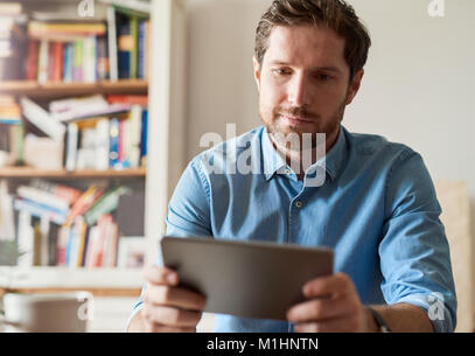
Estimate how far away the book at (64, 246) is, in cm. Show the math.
Endpoints: (65, 226), (62, 266)
Actual span ≈ 16.9 cm
Apparent span = √((65 - 62)² + (266 - 226)²) = 40 px
Focal length ≈ 520 px
Depth = focal length × actual span / apparent span = 520 × 16.9 / 40 = 219.7 cm
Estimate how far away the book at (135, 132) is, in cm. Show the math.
Endpoints: (136, 104), (132, 167)
Actual span ≈ 25.8 cm
Apparent span = √((136 - 132)² + (167 - 104)²) = 63 px
Depth = focal length × actual span / apparent span = 520 × 25.8 / 63 = 213.0 cm
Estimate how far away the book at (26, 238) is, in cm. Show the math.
Endpoints: (25, 209), (25, 267)
Actual span ≈ 24.1 cm
Apparent span = 267 - 209 = 58 px
Depth = focal length × actual span / apparent span = 520 × 24.1 / 58 = 216.1 cm
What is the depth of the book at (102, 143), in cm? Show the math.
Endpoints: (103, 118), (101, 169)
Actual span ≈ 21.4 cm
Apparent span = √((103 - 101)² + (169 - 118)²) = 51 px
Depth = focal length × actual span / apparent span = 520 × 21.4 / 51 = 218.2 cm
